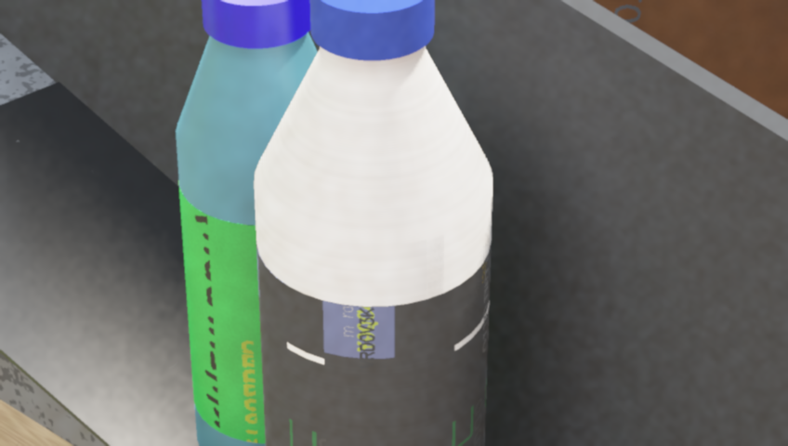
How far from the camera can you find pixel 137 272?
28.65 inches

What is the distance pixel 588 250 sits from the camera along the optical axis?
56.6cm

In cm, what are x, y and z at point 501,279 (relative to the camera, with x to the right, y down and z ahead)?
(3.1, 1.6, 60.8)

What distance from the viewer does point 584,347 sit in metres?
0.58

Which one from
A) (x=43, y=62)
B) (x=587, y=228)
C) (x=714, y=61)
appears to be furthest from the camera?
(x=43, y=62)

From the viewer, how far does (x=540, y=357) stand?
60.4 centimetres

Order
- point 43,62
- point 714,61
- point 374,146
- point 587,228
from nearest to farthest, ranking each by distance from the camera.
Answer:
point 374,146, point 587,228, point 714,61, point 43,62

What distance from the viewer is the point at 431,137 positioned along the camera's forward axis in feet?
1.71

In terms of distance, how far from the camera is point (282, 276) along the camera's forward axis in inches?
21.13

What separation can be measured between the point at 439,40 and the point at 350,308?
9.7cm

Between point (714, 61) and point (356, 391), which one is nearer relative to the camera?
point (356, 391)

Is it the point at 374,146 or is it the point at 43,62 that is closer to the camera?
the point at 374,146

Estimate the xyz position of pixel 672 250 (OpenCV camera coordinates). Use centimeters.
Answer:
(7.0, 0.7, 53.5)

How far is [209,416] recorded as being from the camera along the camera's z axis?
63.6 cm

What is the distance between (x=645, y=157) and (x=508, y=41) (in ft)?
0.18

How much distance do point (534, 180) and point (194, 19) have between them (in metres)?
0.18

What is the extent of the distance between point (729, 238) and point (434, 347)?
0.08 metres

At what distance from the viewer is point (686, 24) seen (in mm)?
760

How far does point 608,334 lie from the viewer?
22.51 inches

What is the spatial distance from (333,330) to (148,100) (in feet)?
0.83

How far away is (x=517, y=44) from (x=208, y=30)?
8.3 centimetres

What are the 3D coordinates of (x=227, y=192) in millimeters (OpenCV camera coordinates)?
(-46, -8, 583)
